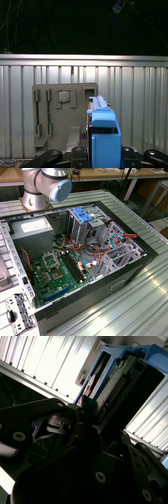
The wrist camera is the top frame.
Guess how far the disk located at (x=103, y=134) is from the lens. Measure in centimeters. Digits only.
10.2
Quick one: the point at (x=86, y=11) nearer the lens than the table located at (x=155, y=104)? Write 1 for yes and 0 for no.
0
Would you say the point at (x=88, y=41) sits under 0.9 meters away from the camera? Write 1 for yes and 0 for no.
0
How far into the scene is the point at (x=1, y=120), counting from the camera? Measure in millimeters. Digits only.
458
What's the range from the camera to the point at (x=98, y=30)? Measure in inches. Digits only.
50.8
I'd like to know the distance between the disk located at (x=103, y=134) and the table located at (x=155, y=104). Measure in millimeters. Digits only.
423
